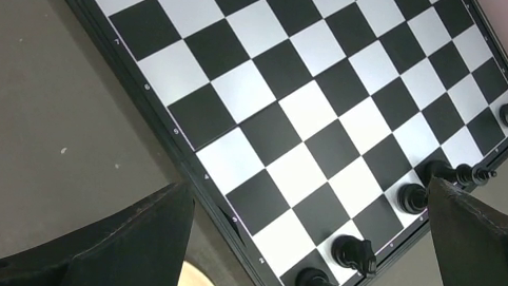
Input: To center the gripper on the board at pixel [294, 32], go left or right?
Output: left
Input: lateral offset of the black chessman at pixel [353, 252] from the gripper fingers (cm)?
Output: 3.3 right
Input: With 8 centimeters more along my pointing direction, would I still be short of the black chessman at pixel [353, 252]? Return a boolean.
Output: False
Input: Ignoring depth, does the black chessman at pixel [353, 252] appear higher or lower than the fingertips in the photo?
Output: Lower
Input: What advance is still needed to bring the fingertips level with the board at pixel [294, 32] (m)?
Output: 0.188
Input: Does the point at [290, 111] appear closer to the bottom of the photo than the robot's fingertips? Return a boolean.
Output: False
